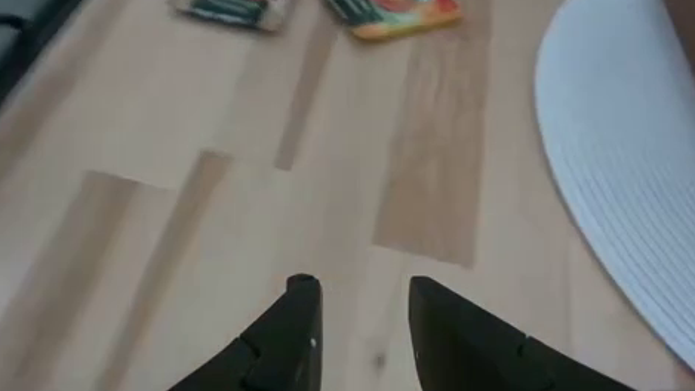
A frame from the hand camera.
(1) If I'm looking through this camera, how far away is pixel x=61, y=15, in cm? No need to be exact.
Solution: Approximately 26 centimeters
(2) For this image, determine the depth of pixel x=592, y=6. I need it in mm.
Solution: Approximately 329 millimeters
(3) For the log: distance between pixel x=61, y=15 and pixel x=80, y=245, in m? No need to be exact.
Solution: Approximately 0.14 meters
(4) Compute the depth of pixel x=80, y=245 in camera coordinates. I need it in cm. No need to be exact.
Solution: Approximately 19 centimeters
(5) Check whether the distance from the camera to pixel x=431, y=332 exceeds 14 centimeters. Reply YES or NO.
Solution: NO
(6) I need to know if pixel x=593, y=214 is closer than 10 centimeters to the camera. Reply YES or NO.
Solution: NO
